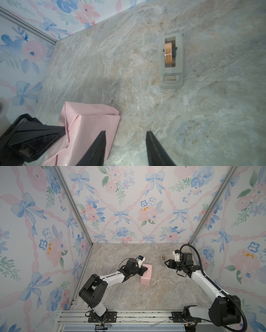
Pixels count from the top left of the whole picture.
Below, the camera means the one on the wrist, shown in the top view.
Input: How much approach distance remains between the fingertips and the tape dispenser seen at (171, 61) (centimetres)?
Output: 14.8 cm
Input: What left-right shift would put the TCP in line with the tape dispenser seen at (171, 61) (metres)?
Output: 0.106 m right
